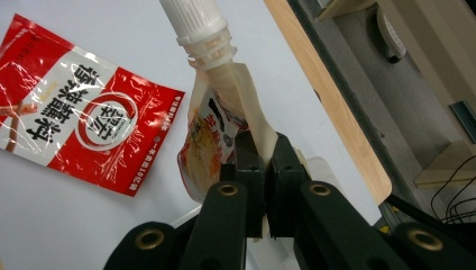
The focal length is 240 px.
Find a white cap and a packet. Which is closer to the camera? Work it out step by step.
White cap: at (193, 15), depth ≈ 8.2 cm
Packet: at (87, 115), depth ≈ 30.1 cm
Comparison: 8.2 < 30.1
Closer to the camera: white cap
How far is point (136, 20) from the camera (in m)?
0.37
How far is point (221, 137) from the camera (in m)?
0.13
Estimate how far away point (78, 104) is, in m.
0.30
